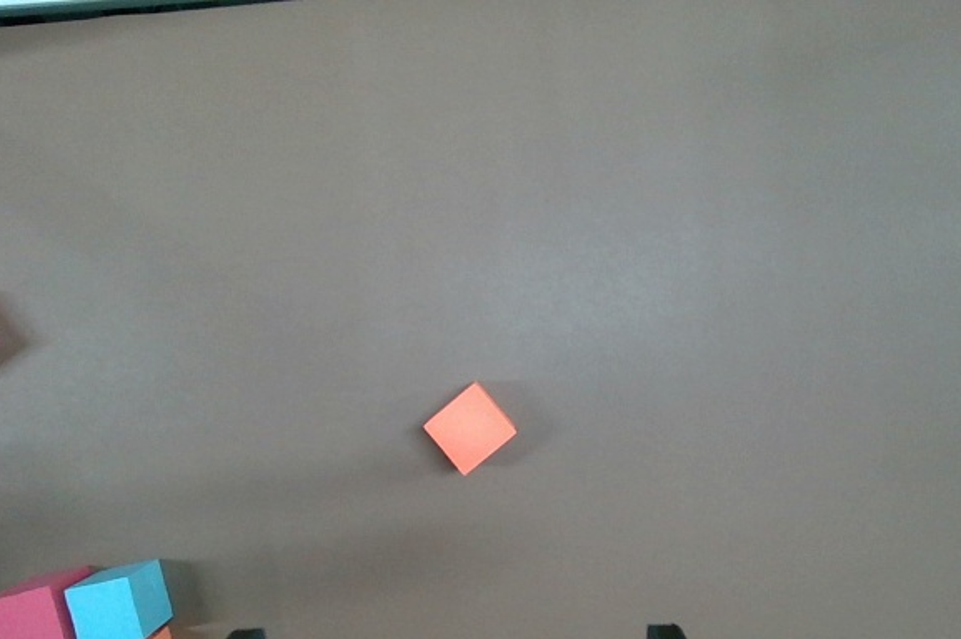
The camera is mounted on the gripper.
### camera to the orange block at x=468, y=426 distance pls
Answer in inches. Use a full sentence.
Relative to the camera, the orange block at x=468, y=426 sits at a depth of 22.9 in.

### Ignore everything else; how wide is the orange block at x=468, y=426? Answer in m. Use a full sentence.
In reality, the orange block at x=468, y=426 is 0.068 m wide.

